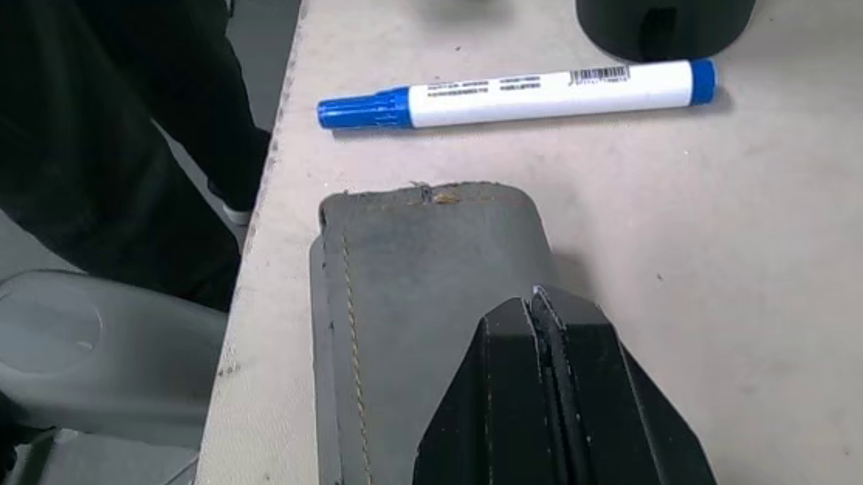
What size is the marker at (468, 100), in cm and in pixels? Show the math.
Physical span ≈ 12.6 cm
Endpoints: (317, 113), (716, 81)
Span in the image = sqrt((716 - 317)^2 + (113 - 81)^2) = 400 px
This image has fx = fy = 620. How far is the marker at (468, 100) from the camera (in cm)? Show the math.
Depth = focal length * physical span / span in the image = 620 * 12.6 / 400 = 19.5 cm
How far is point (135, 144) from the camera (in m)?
0.711
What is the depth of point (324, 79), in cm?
22.4
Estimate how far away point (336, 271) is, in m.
0.142
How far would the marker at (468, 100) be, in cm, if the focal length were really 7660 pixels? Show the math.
Depth = focal length * physical span / span in the image = 7660 * 12.6 / 400 = 241.3 cm
